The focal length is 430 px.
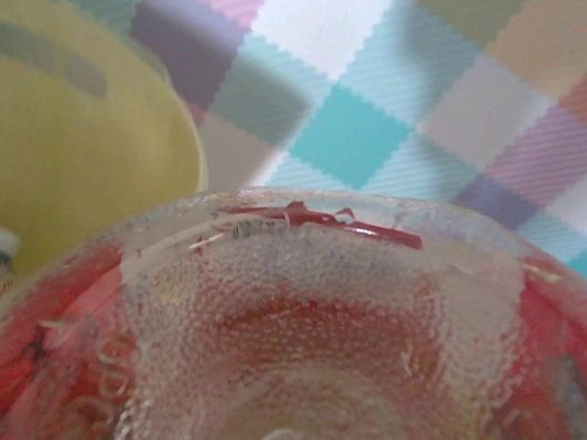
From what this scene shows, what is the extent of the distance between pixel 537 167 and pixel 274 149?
260 millimetres

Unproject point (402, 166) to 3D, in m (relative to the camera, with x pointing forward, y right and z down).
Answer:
(0.432, 0.109, -0.054)

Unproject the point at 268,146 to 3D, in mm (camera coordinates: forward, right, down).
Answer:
(426, -25, -73)

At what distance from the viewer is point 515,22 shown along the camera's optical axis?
337mm

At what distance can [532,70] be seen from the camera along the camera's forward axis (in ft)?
1.19

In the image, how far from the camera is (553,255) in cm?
49.1

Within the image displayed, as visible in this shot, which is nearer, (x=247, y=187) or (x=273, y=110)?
(x=273, y=110)

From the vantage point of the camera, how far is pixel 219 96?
0.39m

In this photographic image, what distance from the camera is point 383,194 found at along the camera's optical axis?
45.4cm

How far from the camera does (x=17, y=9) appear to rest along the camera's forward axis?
29.8cm

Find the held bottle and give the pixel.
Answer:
(301, 362)

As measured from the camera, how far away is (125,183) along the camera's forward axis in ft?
1.11

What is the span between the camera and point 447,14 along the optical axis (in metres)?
0.34

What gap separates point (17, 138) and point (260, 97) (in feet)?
0.69

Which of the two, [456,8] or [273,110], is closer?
[456,8]

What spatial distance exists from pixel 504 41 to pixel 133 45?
312mm

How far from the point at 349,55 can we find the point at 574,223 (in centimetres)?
31.2

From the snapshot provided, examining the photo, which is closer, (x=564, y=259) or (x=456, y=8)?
(x=456, y=8)
